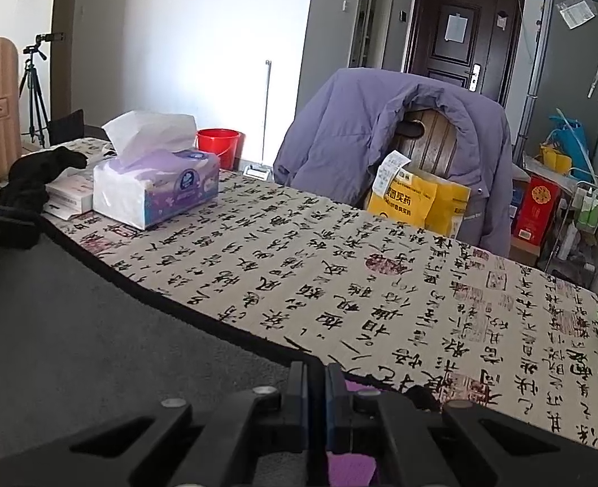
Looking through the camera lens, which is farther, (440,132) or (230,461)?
(440,132)

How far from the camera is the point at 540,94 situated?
240.1 cm

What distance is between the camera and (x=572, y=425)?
249 mm

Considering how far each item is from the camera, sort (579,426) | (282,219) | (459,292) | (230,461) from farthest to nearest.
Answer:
1. (282,219)
2. (459,292)
3. (579,426)
4. (230,461)

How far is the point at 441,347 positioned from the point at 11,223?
338 mm

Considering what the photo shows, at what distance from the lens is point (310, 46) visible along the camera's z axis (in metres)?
2.69

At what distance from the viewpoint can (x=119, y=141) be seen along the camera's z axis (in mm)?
446

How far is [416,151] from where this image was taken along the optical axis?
0.93 metres

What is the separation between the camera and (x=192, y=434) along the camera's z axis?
0.255 ft

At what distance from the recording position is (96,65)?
11.678ft

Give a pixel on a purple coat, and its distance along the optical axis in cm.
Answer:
(346, 134), 96.0 cm

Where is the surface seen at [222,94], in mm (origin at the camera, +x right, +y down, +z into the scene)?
(-584, -1133, 3012)

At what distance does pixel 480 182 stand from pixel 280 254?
533 mm

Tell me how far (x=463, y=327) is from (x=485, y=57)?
4.57 metres

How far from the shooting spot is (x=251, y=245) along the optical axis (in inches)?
18.00

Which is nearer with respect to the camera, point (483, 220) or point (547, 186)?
point (483, 220)

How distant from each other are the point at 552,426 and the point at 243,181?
53.9 centimetres

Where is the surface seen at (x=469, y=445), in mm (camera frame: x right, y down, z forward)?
(31, 36, 65)
